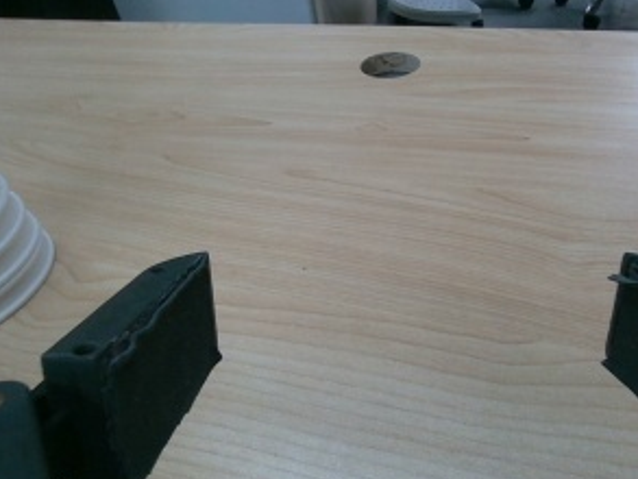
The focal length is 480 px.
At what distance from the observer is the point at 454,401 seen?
172 mm

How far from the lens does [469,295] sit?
0.674 ft

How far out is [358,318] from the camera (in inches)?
8.13

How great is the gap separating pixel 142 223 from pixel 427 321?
173mm

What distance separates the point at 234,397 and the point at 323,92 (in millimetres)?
253

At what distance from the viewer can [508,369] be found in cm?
17.7

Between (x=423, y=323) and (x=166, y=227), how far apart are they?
0.155m

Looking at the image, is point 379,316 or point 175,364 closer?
point 175,364

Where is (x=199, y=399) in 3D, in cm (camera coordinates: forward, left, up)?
(19.1, 4.7, -6.3)

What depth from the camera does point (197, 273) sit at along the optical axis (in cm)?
9.0

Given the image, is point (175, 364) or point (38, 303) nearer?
point (175, 364)

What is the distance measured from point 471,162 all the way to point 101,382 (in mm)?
251

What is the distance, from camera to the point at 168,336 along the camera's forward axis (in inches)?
3.11

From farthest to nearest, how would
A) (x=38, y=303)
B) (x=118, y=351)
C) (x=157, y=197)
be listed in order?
(x=157, y=197), (x=38, y=303), (x=118, y=351)

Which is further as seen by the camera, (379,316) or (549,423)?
(379,316)

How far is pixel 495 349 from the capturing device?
184 mm

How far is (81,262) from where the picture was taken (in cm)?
26.4

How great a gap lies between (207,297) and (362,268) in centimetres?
14.1

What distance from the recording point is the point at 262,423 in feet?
0.587

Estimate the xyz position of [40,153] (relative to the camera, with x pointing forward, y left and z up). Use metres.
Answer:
(0.358, 0.196, 0.061)

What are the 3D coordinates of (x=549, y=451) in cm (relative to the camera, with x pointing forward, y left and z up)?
(15.3, -7.9, -7.3)

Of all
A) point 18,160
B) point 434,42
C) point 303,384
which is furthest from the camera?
point 434,42

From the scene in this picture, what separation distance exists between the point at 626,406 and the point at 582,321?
38 millimetres
